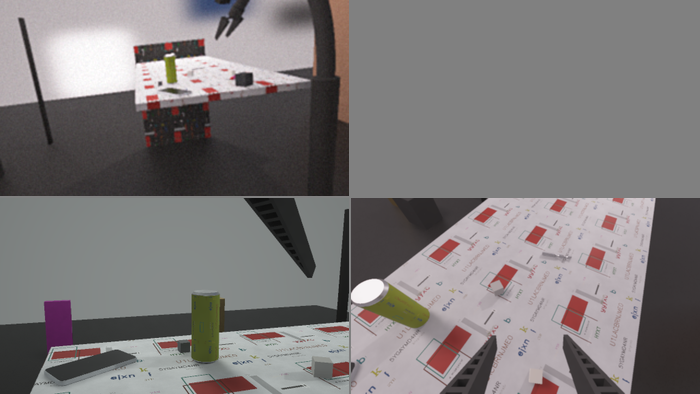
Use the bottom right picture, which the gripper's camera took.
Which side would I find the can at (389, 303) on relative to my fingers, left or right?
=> left
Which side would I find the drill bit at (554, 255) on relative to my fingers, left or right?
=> right
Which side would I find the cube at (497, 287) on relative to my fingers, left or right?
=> left
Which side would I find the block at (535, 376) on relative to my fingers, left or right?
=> right
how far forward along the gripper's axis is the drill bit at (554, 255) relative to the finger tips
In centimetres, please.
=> 34.3 centimetres
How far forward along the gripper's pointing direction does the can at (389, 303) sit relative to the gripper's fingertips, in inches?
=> 3.5 inches
